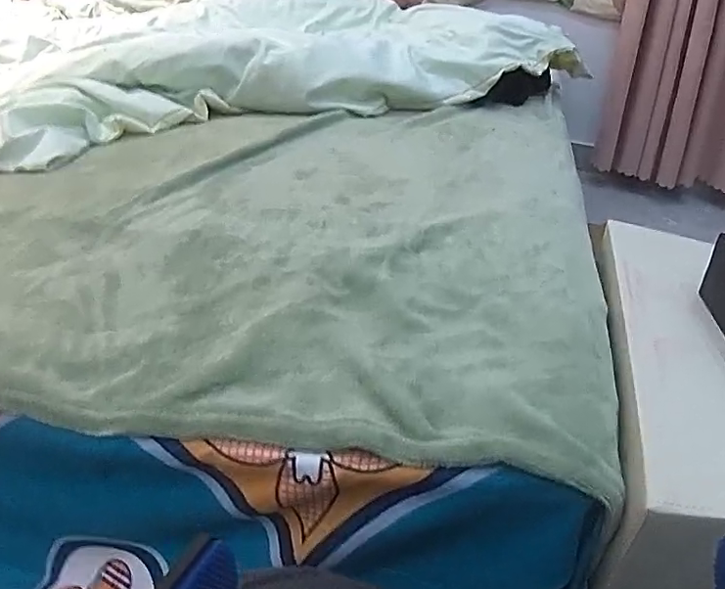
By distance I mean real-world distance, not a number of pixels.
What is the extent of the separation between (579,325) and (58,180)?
58.8cm

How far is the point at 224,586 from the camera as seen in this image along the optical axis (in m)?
0.105

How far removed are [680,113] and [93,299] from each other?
5.896 feet

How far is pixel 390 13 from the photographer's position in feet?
4.388

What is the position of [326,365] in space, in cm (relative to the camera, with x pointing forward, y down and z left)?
(36.6, 4.3, 2.2)

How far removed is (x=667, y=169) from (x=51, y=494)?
1919 mm

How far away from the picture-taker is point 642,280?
459 millimetres

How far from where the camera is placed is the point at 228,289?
0.434m

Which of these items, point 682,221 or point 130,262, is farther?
point 682,221

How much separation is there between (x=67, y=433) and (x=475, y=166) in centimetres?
51.0

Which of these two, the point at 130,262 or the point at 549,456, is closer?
the point at 549,456

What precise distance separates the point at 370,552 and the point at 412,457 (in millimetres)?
75

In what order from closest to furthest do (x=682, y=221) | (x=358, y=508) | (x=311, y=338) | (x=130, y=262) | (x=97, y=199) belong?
(x=358, y=508), (x=311, y=338), (x=130, y=262), (x=97, y=199), (x=682, y=221)

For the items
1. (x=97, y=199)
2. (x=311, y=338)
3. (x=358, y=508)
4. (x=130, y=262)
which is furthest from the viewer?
(x=97, y=199)

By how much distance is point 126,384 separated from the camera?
351 millimetres

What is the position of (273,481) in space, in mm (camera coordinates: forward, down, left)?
(316, 100, 51)

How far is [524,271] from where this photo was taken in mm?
467

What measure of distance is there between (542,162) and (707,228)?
1260 mm

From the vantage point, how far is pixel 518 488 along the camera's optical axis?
0.293 meters

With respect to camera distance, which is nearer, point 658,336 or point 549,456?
point 549,456

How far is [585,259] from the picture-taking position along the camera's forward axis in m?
0.499

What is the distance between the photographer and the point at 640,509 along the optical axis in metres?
0.270

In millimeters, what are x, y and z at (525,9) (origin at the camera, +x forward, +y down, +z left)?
(1768, -950, -490)
